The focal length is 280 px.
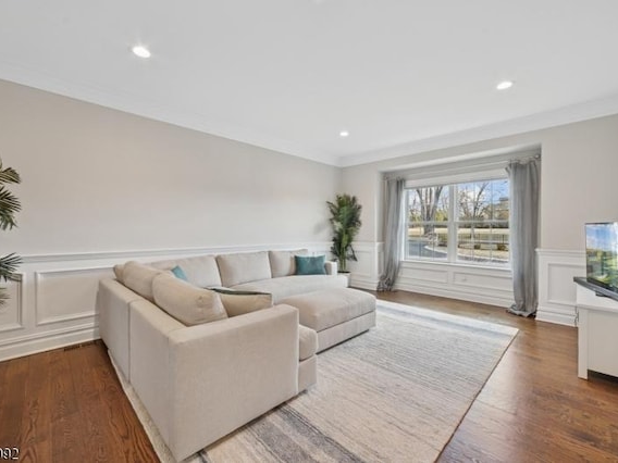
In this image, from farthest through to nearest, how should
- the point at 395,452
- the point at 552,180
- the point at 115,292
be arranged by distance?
the point at 552,180, the point at 115,292, the point at 395,452

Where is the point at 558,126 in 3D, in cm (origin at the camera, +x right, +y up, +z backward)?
(322, 135, -363)

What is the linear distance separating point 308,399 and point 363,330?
4.46 ft

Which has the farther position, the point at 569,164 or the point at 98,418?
the point at 569,164

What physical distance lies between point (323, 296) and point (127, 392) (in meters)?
1.88

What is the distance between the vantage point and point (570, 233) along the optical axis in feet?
11.7

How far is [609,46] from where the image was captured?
2288 mm

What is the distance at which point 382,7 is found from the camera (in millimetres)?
1902

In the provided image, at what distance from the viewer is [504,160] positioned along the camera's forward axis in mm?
4406

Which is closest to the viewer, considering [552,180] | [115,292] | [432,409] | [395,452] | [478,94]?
[395,452]

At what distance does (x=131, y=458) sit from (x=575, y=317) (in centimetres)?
476

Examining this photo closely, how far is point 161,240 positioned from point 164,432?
2507mm

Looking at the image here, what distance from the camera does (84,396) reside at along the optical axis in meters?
2.03

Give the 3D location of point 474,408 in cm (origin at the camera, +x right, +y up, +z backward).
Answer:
(114, -122, -194)

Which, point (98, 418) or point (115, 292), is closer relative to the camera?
point (98, 418)

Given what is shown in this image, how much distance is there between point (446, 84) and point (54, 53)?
12.1ft

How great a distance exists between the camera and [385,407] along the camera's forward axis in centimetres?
192

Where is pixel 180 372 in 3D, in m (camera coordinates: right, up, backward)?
(-0.63, -0.69, -1.37)

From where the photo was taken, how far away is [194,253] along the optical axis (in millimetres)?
3842

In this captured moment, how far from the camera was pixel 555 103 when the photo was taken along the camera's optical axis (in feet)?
11.1

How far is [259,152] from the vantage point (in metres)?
4.61

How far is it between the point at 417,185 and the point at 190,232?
413 cm

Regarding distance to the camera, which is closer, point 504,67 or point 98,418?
point 98,418
